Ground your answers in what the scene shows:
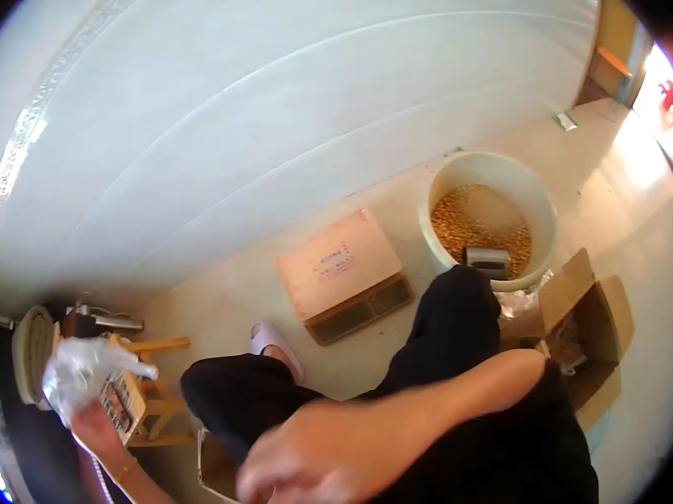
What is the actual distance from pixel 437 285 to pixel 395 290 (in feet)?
1.133

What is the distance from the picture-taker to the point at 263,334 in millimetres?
798

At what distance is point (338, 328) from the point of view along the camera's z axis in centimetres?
75.2

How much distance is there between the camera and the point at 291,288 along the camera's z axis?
0.751 meters

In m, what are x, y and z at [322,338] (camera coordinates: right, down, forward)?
(-0.043, 0.264, 0.764)

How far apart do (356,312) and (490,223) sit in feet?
1.501

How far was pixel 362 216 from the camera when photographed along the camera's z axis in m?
0.765

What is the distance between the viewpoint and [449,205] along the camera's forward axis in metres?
0.657

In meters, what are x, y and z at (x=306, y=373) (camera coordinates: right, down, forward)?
(-0.094, 0.398, 0.785)

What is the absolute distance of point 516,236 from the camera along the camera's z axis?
563mm

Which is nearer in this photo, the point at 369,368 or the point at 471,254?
the point at 471,254

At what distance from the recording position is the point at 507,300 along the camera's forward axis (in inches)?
26.04

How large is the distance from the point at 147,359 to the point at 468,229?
113.3 centimetres

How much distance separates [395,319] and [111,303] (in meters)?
1.340

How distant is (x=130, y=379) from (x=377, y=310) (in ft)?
2.525

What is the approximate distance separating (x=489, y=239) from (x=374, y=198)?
0.469m

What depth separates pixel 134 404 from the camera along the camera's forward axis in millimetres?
467

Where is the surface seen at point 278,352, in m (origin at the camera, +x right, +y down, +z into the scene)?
(-0.176, 0.310, 0.749)

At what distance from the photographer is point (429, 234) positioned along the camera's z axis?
0.508 meters
